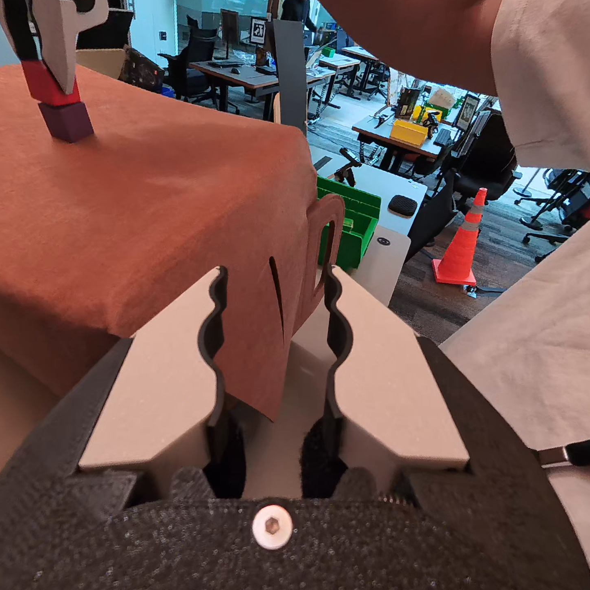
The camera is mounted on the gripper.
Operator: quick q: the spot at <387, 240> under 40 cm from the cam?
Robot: No
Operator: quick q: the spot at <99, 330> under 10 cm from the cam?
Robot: No
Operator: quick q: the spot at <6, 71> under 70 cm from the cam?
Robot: Yes
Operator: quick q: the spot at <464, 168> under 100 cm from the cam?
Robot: No
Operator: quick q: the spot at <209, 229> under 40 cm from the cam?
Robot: Yes
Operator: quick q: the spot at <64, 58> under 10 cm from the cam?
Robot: No
